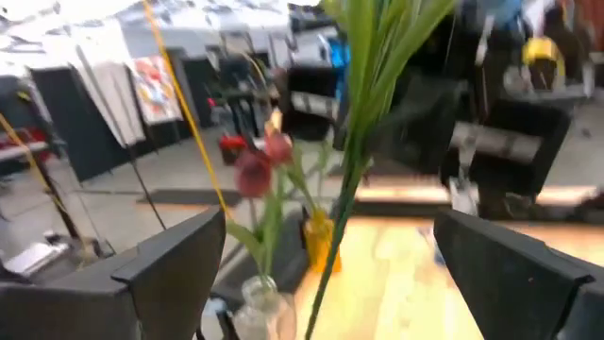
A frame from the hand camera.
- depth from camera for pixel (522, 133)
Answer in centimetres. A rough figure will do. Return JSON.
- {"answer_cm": 18}
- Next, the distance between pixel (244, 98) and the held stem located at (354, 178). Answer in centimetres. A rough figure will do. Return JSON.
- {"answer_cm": 450}
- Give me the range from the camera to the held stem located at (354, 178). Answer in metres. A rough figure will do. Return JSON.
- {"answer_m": 0.16}
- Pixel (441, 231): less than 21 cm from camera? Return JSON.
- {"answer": true}
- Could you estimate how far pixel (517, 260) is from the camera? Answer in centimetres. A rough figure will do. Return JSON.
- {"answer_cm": 7}
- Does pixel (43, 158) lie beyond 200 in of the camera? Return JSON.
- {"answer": false}
